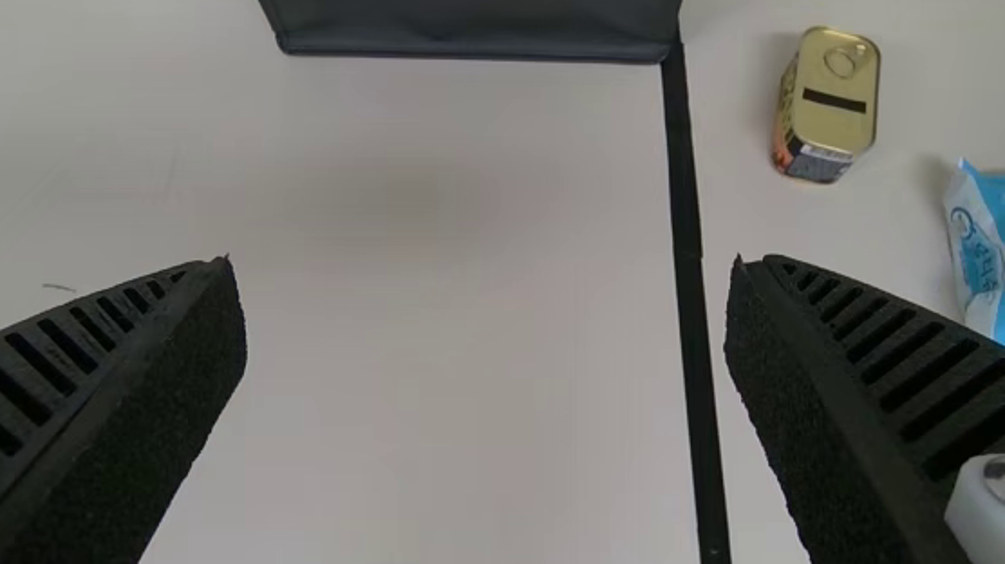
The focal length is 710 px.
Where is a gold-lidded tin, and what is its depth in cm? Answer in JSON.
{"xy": [826, 111], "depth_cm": 46.7}
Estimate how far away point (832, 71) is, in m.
0.48
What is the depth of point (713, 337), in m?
0.45
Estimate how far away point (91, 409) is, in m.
0.08
